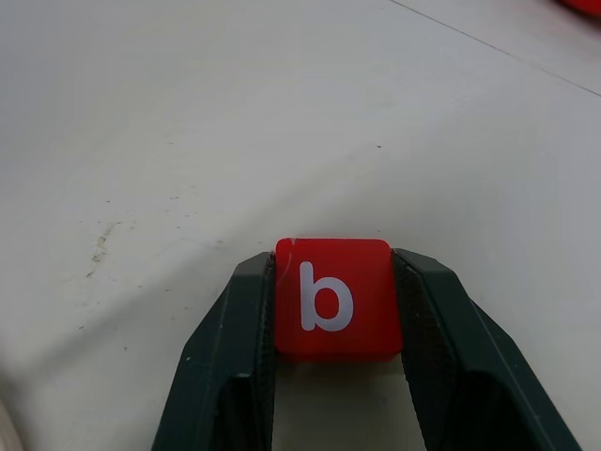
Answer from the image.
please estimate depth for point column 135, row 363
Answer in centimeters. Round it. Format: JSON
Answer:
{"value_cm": 8}
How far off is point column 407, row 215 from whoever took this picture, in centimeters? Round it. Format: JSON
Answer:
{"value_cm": 11}
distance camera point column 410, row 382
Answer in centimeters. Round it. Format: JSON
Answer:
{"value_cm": 8}
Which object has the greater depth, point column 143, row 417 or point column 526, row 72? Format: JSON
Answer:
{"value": "point column 526, row 72"}
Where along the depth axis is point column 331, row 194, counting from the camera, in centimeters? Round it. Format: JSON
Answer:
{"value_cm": 11}
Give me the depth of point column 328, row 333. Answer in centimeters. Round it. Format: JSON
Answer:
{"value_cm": 8}
